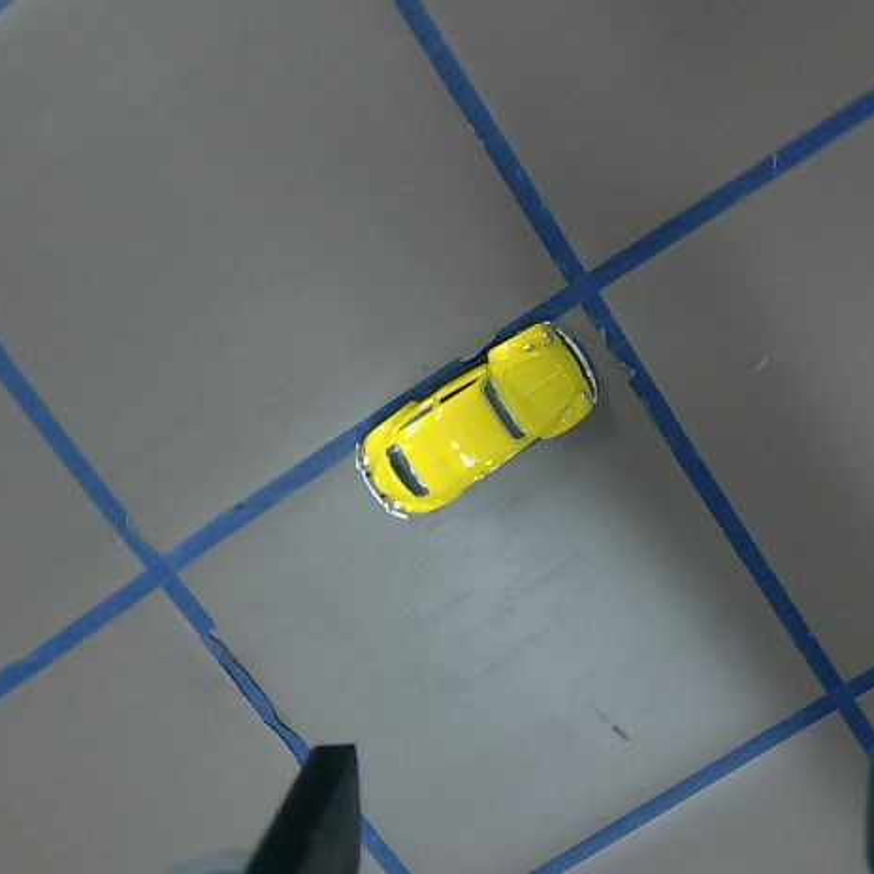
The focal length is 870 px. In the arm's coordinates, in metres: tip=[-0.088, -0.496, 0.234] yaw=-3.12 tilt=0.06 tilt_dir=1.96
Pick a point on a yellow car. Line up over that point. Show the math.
Yellow car: pixel (532, 390)
Going straight down, the gripper lands at: (557, 484)
Gap right in the picture ≈ -0.011 m
Gap up in the picture ≈ 0.047 m
Picture right, in the arm's axes = (cos(yaw), sin(yaw)) = (cos(-3.12), sin(-3.12)) = (-1.000, -0.022)
Picture up, in the arm's axes = (-sin(yaw), cos(yaw)) = (0.022, -1.000)
Move = gap right · picture right + gap up · picture up = -0.011 · (-1.000, -0.022) + 0.047 · (0.022, -1.000) = (0.012, -0.047) m
New position = tip + move = (-0.088, -0.496) + (0.012, -0.047) = (-0.076, -0.543) m
Distance to move = √(0.012² + (-0.047)²) = 0.049 m
Already lined up (within 0.02 m)? 0.049 ≥ 0.02, so no
